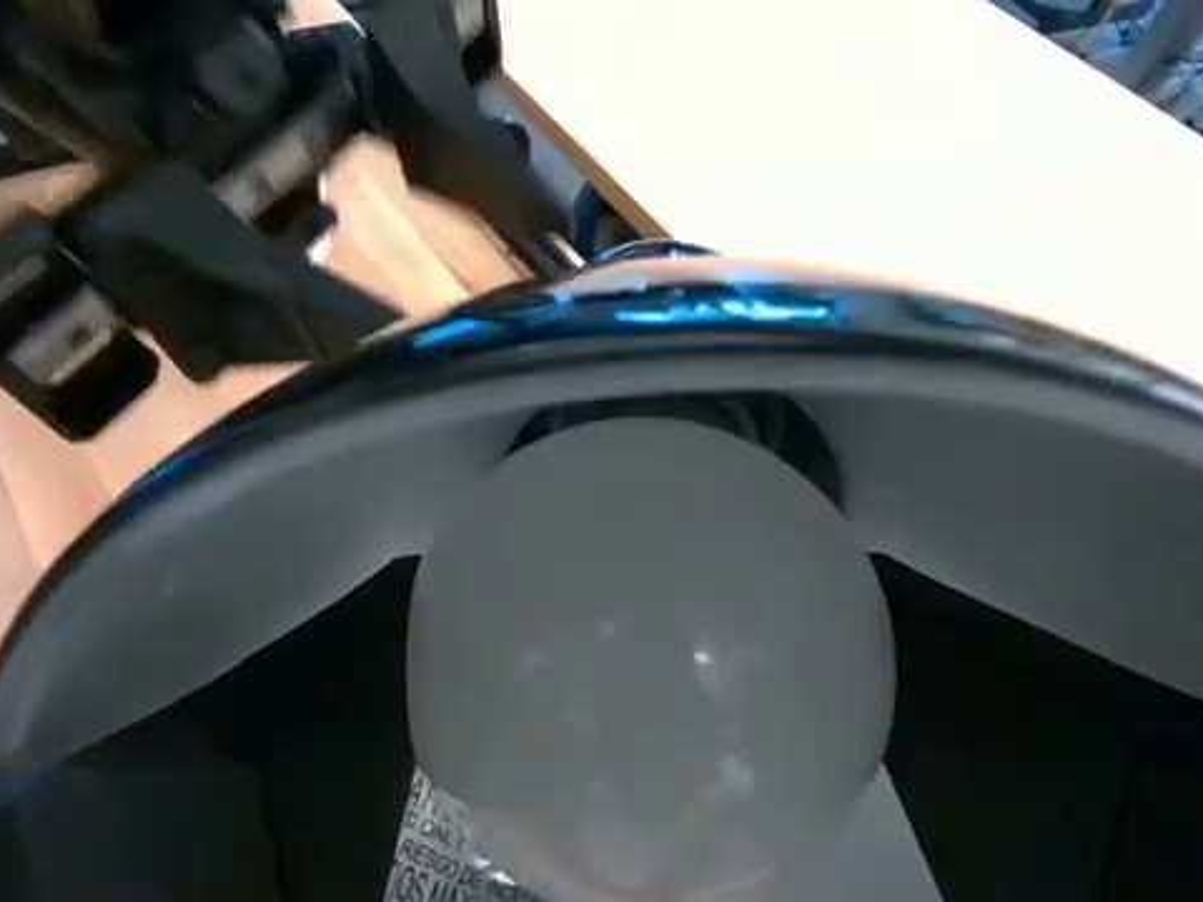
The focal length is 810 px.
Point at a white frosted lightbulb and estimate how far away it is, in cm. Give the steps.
Position in the image: (627, 630)
Edges: (409, 660), (893, 660)
Size in the image = 893 − 409 = 484 px
True size ≈ 5.2 cm
Depth = focal length × true size / size in the image = 810 × 5.2 / 484 = 8.7 cm
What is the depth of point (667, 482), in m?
0.09
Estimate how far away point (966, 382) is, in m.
0.06
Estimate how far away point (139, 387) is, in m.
0.22
